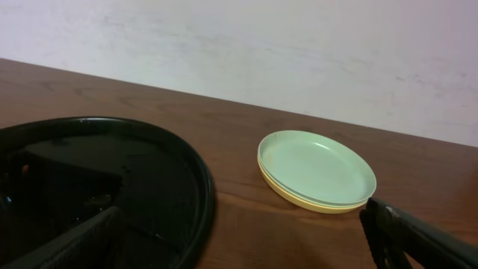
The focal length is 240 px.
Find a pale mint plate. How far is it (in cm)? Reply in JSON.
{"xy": [321, 171], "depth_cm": 40.6}
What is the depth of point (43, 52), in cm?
63.0
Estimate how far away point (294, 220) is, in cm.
31.6
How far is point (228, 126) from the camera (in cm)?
50.6
